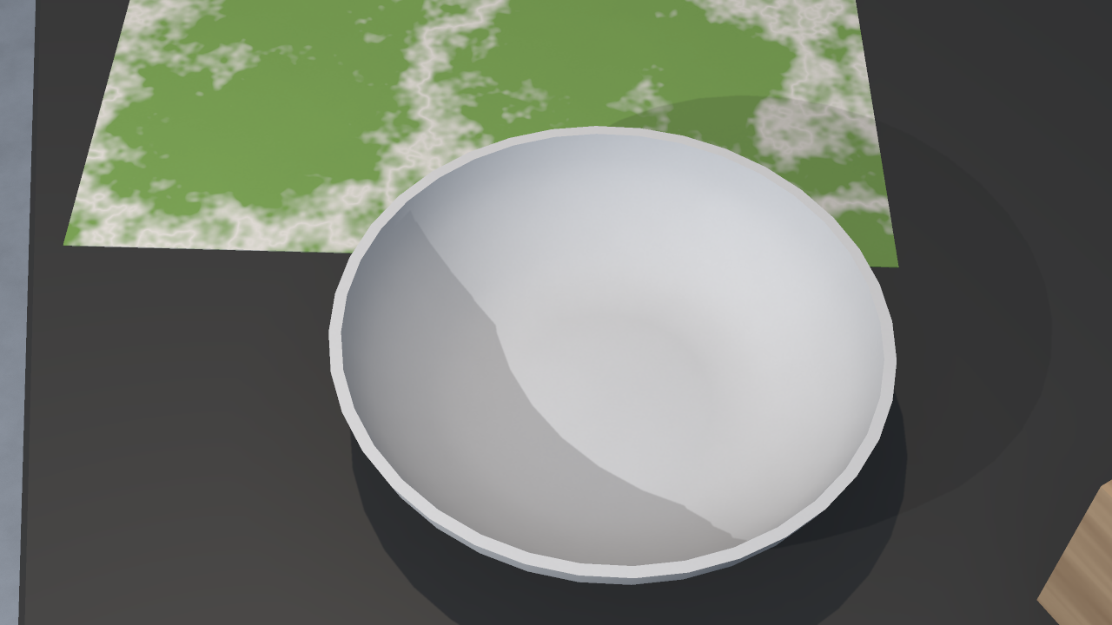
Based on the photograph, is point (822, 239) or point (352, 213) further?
point (352, 213)

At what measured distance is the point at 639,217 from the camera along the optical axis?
1.420 ft

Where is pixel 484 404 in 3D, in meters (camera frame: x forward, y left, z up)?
(0.405, 0.019, -0.024)

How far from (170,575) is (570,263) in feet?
0.44

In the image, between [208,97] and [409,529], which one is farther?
[208,97]

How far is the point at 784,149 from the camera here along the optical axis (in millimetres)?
471

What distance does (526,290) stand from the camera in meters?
0.43

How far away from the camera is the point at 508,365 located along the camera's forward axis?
413 mm

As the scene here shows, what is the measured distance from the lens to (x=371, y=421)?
37.7 cm

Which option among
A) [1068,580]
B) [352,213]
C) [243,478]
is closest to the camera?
[1068,580]

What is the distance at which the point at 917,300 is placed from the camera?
0.44m

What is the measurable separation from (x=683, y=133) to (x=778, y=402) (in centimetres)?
10.6

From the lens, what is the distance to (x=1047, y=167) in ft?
1.54

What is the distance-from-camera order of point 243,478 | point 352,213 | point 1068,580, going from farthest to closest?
point 352,213, point 243,478, point 1068,580

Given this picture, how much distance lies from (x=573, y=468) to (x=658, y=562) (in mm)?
40

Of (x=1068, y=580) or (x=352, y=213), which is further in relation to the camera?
(x=352, y=213)

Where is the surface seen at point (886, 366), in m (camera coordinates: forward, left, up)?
(0.379, -0.080, -0.013)

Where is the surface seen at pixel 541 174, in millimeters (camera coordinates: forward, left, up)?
(428, 4, 38)

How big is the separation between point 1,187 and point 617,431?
4.608 ft

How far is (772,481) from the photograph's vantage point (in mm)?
385

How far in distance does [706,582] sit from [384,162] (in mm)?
163

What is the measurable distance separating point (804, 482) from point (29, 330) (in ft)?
0.69

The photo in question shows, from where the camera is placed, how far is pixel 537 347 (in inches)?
16.42
